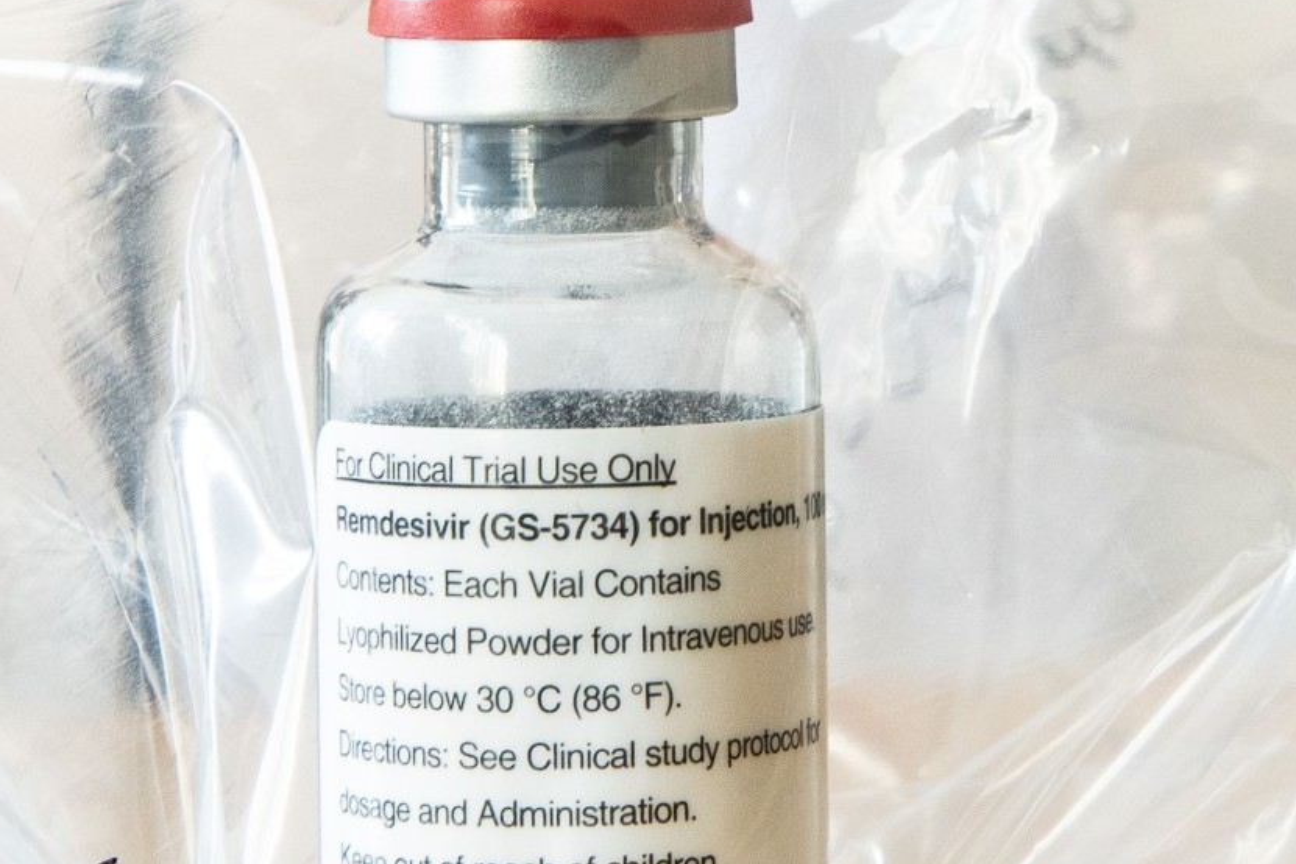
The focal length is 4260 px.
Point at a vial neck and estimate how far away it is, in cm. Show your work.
Location: (562, 178)
Edges: (428, 178), (697, 175)
Size in the image = √((697 − 428)² + (178 − 175)²) = 269 px
Physical size ≈ 1.6 cm
Depth = focal length × physical size / size in the image = 4260 × 1.6 / 269 = 25.3 cm
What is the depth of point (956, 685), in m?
0.285
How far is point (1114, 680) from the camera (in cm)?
27.5
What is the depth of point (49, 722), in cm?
26.7
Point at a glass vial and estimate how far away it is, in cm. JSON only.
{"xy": [568, 699], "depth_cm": 24.2}
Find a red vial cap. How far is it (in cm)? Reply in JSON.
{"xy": [562, 0], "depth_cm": 24.0}
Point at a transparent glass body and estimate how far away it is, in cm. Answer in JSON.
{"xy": [574, 348], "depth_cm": 24.5}
